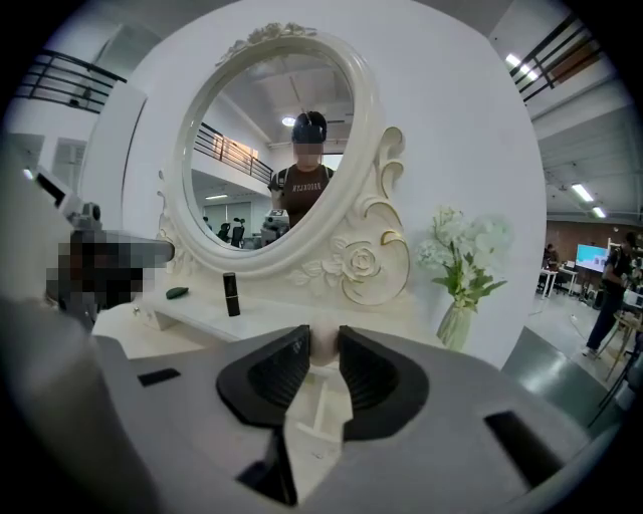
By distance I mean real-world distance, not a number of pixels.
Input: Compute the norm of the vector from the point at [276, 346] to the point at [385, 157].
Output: 0.276m.
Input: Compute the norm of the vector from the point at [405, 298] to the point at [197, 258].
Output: 0.441m.
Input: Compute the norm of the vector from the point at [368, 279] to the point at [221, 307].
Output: 0.272m.
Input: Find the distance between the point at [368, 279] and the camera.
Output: 0.243m.
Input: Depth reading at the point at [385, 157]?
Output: 0.210m.
